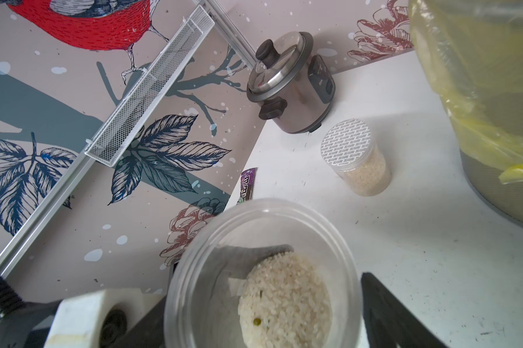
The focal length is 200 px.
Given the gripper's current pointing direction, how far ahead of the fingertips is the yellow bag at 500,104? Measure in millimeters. 77 mm
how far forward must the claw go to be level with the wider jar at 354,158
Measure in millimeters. 208 mm
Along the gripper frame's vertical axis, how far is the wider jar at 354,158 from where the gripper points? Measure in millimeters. 28 mm down
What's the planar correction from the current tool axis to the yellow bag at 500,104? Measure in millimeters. 149 mm to the right; 66 mm up
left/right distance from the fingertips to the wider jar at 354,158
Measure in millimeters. 110 mm to the right
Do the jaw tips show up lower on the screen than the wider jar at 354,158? yes
